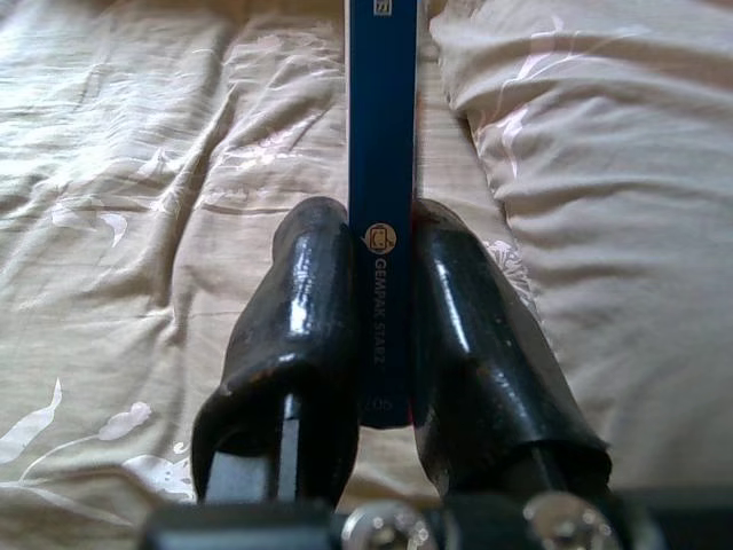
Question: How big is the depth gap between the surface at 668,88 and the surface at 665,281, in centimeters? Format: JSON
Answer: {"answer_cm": 5.5}

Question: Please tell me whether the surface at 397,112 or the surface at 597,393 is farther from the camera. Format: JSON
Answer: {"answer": "surface at 597,393"}

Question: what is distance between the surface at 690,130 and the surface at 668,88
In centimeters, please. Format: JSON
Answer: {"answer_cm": 3.5}

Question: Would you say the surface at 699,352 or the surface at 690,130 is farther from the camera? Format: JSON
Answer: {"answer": "surface at 690,130"}

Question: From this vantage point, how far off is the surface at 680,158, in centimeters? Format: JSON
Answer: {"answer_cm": 24.9}

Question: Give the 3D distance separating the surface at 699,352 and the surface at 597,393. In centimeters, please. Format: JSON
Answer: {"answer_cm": 5.0}

